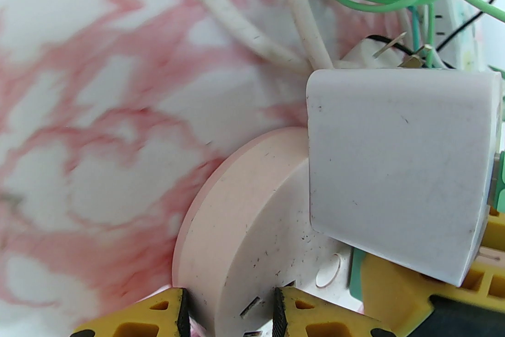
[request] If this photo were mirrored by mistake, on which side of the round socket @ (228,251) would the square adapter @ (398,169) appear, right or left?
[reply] Left.
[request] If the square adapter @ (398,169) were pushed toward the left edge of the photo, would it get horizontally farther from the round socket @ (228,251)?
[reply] No.
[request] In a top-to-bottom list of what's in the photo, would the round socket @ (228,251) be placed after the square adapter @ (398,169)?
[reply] Yes.
